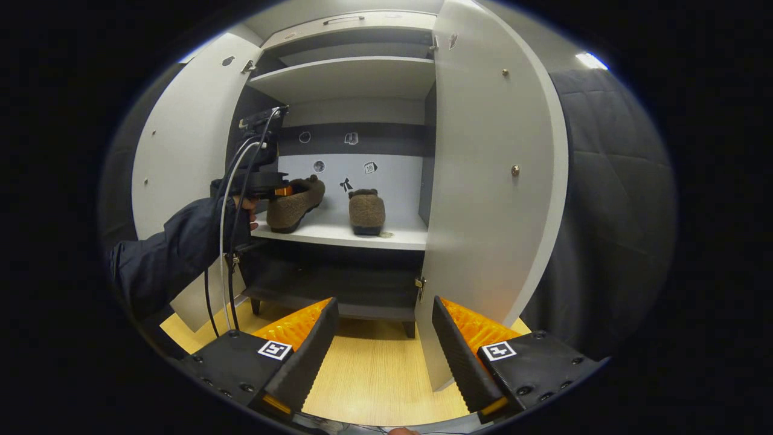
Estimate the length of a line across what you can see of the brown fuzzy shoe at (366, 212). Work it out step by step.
Actual size ≈ 7.4 cm
Edges: (349, 213), (384, 211)
Size in the image = √((384 - 349)² + (213 - 211)²) = 35 px
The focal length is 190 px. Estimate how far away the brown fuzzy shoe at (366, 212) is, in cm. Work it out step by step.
Depth = focal length · actual size / size in the image = 190 · 7.4 / 35 = 40.2 cm
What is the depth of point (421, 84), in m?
0.42
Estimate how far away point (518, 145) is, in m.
0.10
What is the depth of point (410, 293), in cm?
47.7
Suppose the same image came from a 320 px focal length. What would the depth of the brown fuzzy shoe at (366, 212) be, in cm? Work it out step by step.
Depth = focal length · actual size / size in the image = 320 · 7.4 / 35 = 67.7 cm
